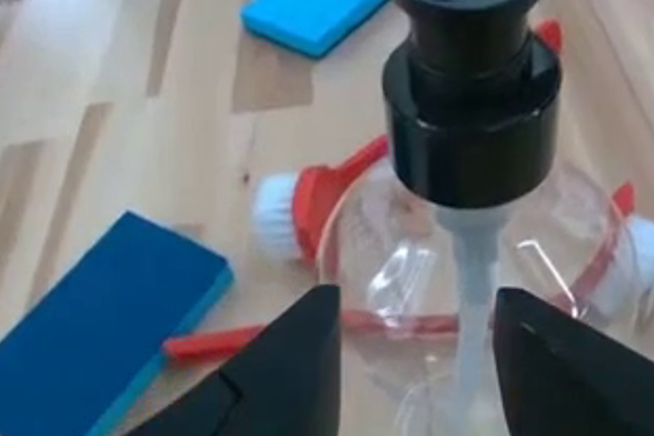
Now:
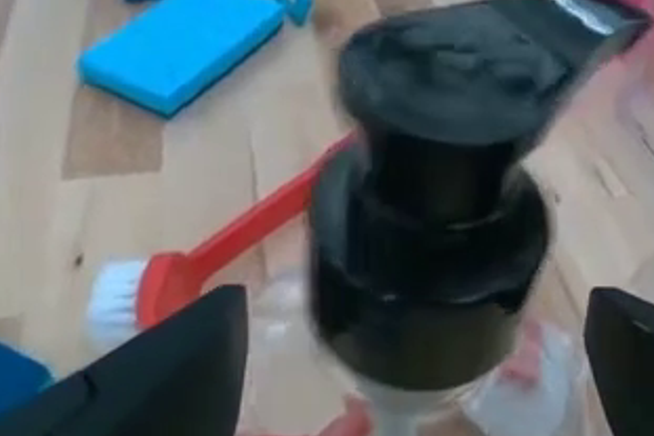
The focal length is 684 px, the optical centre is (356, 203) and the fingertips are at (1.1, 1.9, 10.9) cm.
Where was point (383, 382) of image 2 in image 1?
[449, 206]
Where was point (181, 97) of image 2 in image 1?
[329, 41]
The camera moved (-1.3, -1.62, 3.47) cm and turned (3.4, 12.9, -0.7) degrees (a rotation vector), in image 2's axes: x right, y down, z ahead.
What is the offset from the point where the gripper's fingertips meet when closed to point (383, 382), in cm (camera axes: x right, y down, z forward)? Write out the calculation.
In image 1: (449, 206)
Lens distortion: small
With the camera's turn undone = (449, 206) rotated by (-3.4, -12.9, 0.7) degrees = (294, 247)
Shift in y = 247 - 382 = -135 px
Pixels from centre = 247 - 203 = 44 px
Depth = (focal length * move down - pixels from centre * move ahead) / shift = (684 * (-1.62) - 44 * 3.47) / (-135) = (-1108.08 - 152.68) / (-135) = -1260.76 / (-135) = 9.3 cm
Right of the camera = (x - centre x) * depth / focal length = (383 - 356) * 9.3 / 684 = 0.4 cm
Down from the camera = (y - centre y) * depth / focal length = (382 - 203) * 9.3 / 684 = 2.4 cm
From the fingertips = (right, down, depth) - fingertips = (0.4, 2.4, 9.3) - (1.1, 1.9, 10.9) = (-0.7, 0.5, -1.6) cm
Between the fingers? yes
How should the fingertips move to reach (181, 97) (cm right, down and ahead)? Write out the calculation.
In image 1: (329, 41)
Lens distortion: small
With the camera's turn undone = (329, 41) rotated by (-3.4, -12.9, 0.7) degrees = (174, 77)
Shift in y = 77 - 97 = -20 px
Pixels from centre = 77 - 203 = -126 px
Depth = (focal length * move down - pixels from centre * move ahead) / shift = (684 * (-1.62) - (-126) * 3.47) / (-20) = (-1108.08 - (-437.22)) / (-20) = -670.86 / (-20) = 33.5 cm
Right of the camera = (x - centre x) * depth / focal length = (181 - 356) * 33.5 / 684 = -8.6 cm
Down from the camera = (y - centre y) * depth / focal length = (97 - 203) * 33.5 / 684 = -5.2 cm
From the fingertips = (right, down, depth) - fingertips = (-8.6, -5.2, 33.5) - (1.1, 1.9, 10.9) = (-9.7, -7.1, 22.6) cm
Between the fingers? no
